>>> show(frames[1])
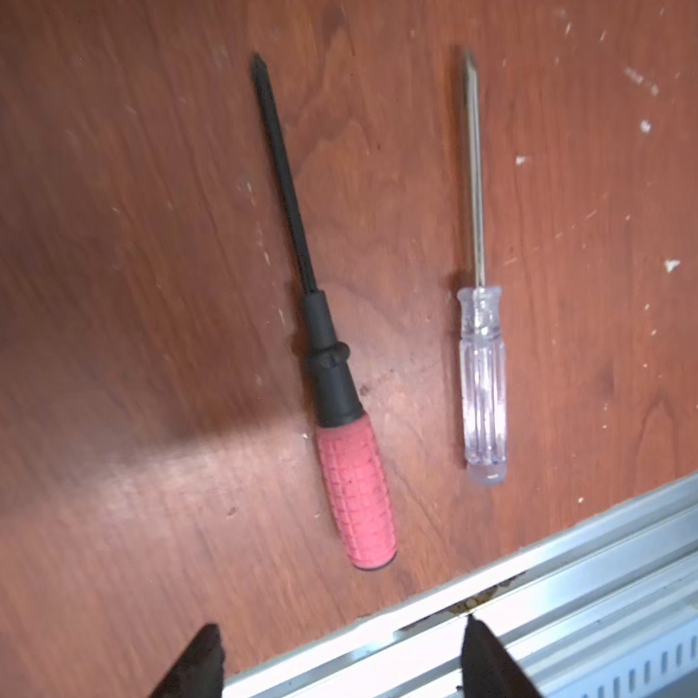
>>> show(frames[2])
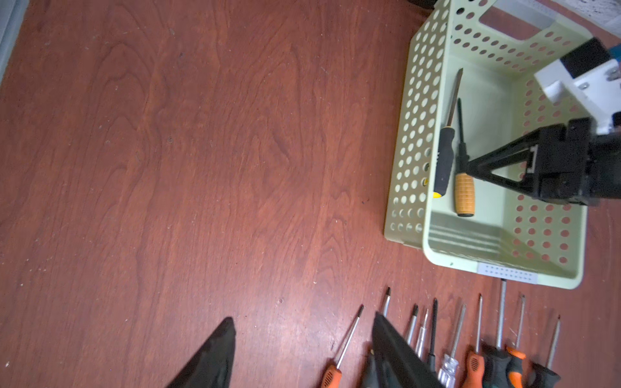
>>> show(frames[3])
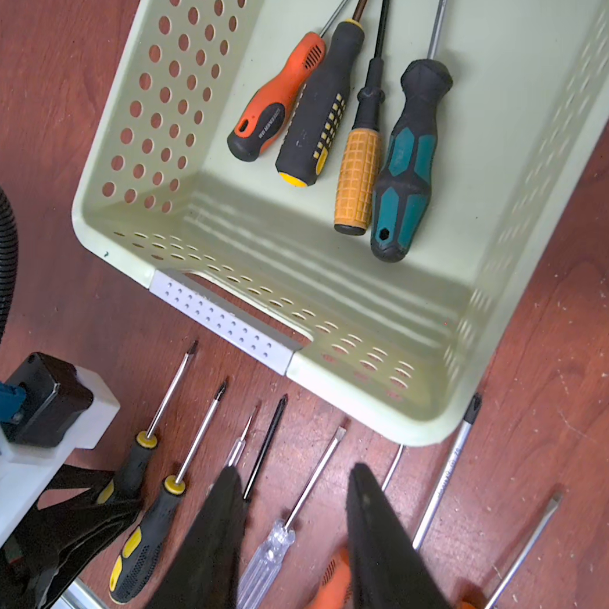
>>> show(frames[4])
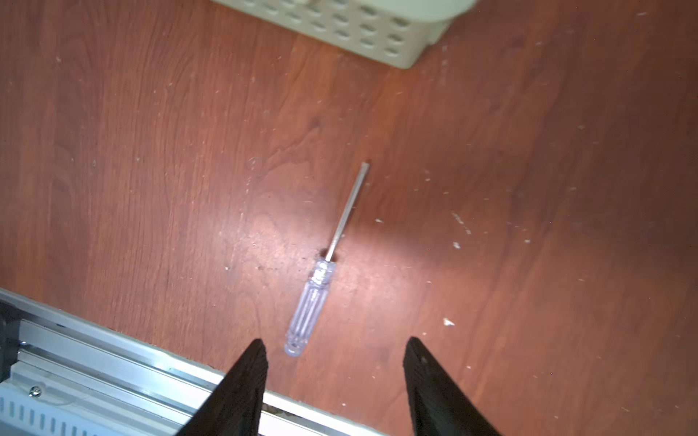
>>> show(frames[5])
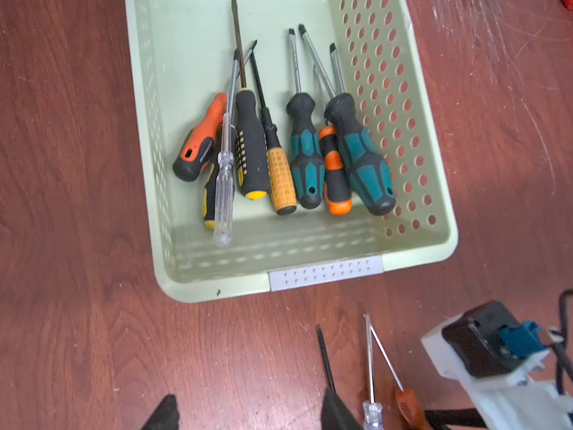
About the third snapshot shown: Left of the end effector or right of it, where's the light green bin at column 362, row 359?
right
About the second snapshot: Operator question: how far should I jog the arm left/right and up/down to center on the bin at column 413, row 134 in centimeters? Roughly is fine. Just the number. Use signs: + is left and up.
(-13, 3)
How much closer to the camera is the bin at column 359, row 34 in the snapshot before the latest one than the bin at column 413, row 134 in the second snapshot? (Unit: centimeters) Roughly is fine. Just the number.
13
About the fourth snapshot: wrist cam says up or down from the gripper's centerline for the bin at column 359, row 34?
up
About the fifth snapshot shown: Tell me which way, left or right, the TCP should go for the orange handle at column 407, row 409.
right
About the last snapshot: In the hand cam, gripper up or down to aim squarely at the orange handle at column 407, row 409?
down
